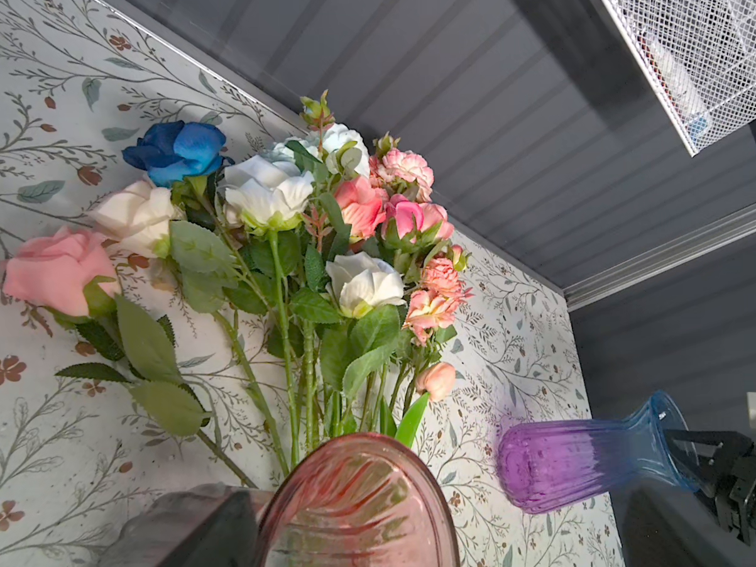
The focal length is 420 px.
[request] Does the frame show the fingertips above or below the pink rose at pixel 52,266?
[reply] below
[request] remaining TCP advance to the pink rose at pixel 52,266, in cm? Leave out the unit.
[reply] 17.6
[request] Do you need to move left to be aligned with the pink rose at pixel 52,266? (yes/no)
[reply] yes
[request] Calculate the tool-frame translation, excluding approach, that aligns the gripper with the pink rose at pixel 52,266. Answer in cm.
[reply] left 23.7, down 2.6
